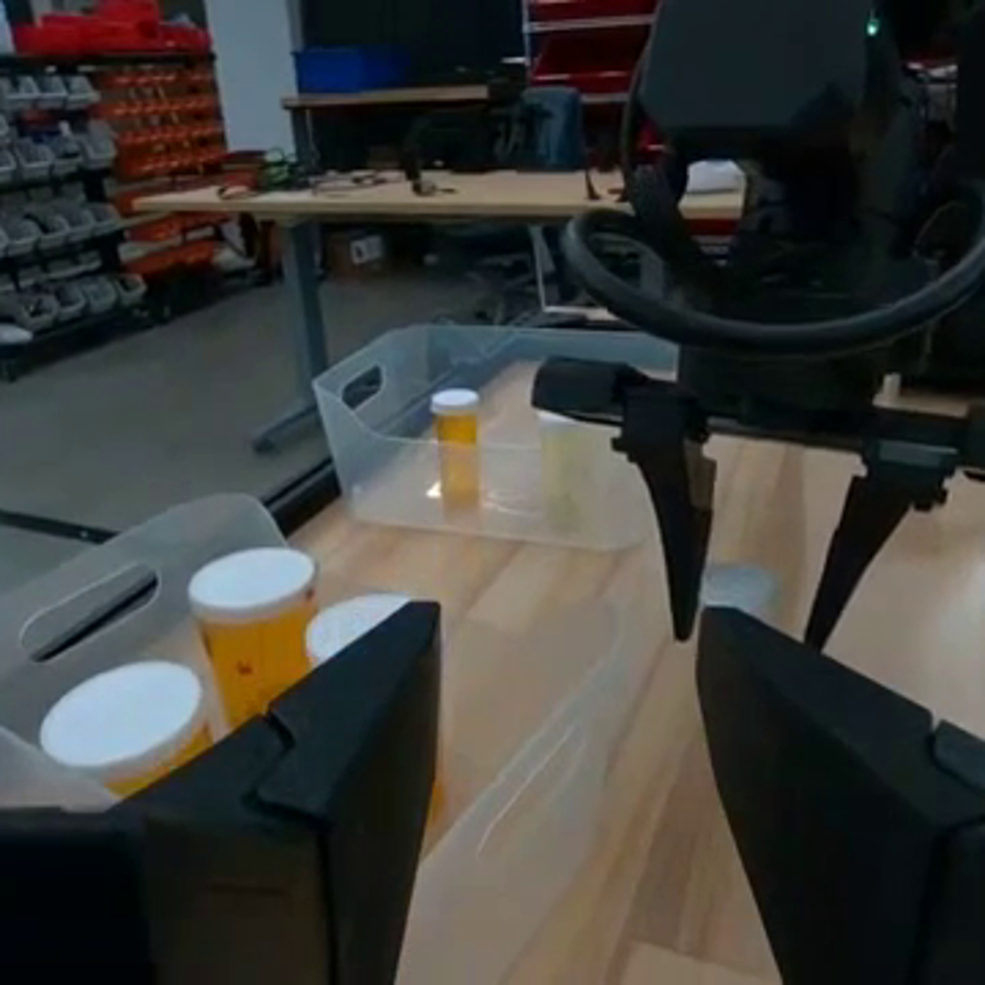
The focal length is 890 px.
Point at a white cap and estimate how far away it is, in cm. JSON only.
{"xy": [253, 584], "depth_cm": 32.6}
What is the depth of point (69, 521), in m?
2.576
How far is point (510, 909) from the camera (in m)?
0.273
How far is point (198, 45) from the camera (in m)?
4.907
